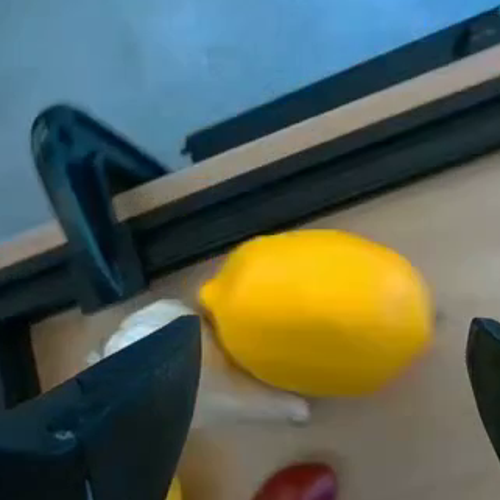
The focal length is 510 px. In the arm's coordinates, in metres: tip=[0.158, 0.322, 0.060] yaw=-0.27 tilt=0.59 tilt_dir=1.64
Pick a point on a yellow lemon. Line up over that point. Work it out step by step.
Yellow lemon: at (318, 310)
Spot straight below the gripper: (355, 344)
Error right in the image ~ -0.009 m
Error up in the image ~ 0.009 m
Image right, in the arm's axes = (cos(yaw), sin(yaw)) = (cos(-0.27), sin(-0.27)) = (0.964, -0.267)
Image up, in the arm's axes = (-sin(yaw), cos(yaw)) = (0.267, 0.964)
Move = error right * image right + error up * image up = -0.009 * (0.964, -0.267) + 0.009 * (0.267, 0.964) = (-0.006, 0.011) m
Goal = tip + move = (0.158, 0.322) + (-0.006, 0.011) = (0.152, 0.333) m
Distance to move = sqrt((-0.006)**2 + 0.011**2) = 0.013 m
Lined up before moving (within 0.02 m)? 0.013 < 0.02, so yes
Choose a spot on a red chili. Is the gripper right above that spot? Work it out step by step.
Red chili: at (287, 496)
Spot straight below the gripper: (355, 344)
Error right in the image ~ -0.024 m
Error up in the image ~ -0.047 m
Image right, in the arm's axes = (cos(yaw), sin(yaw)) = (cos(-0.27), sin(-0.27)) = (0.964, -0.267)
Image up, in the arm's axes = (-sin(yaw), cos(yaw)) = (0.267, 0.964)
Move = error right * image right + error up * image up = -0.024 * (0.964, -0.267) + (-0.047) * (0.267, 0.964) = (-0.036, -0.039) m
Goal = tip + move = (0.158, 0.322) + (-0.036, -0.039) = (0.122, 0.283) m
Distance to move = sqrt((-0.036)**2 + (-0.039)**2) = 0.053 m
Lined up (within 0.02 m)? 0.053 >= 0.02, so no
